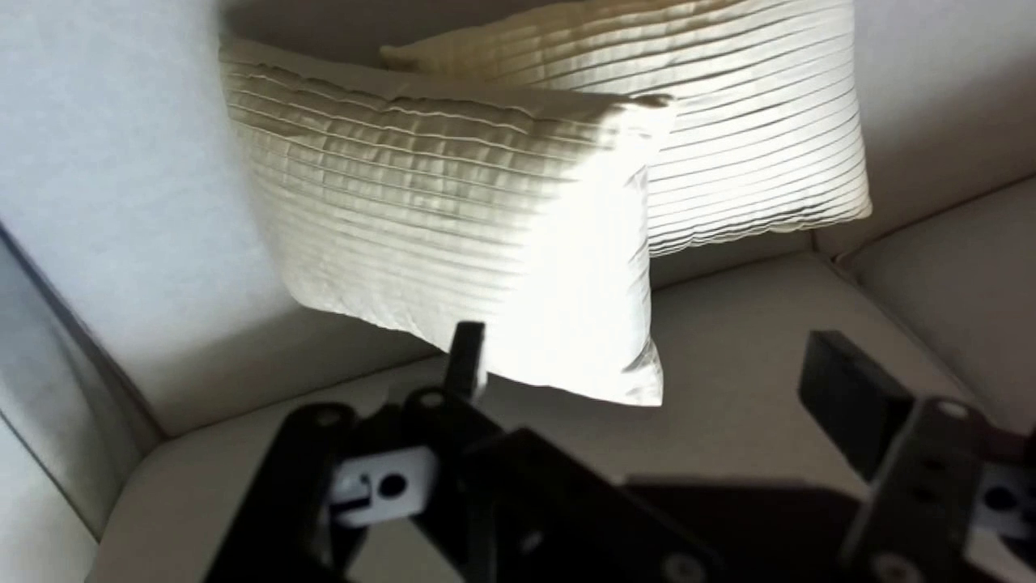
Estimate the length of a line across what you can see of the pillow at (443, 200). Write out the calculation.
Real size ~ 20.7 cm
Opposite edges: (425, 340), (459, 83)
Size in pixels = sqrt((459 - 425)**2 + (340 - 83)**2) = 259 px
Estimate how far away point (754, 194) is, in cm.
56.3
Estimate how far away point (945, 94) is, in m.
0.680
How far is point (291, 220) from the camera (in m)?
0.508
